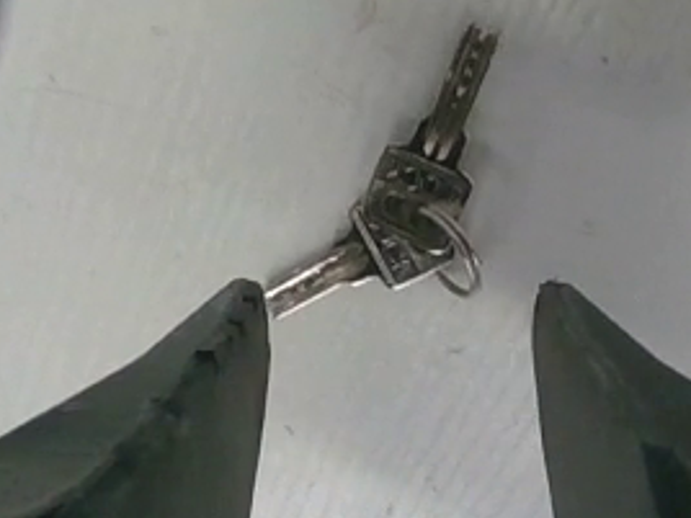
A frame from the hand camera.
Tell me how far into the scene the spot at pixel <150, 143> sits, measured from the camera. (Unit: centimeters)
19.8 cm
What is the true 3D distance from the spot at pixel <467, 349> to the spot at pixel <150, 143>? (Unit: centimeters)
7.3 cm
The spot at pixel <382, 374> is how far from the camera? (Unit: centimeters)
19.9 cm
Looking at this photo, would you say the spot at pixel <578, 39> is nearer to the camera than the spot at pixel <125, 42>? Yes or no?
yes
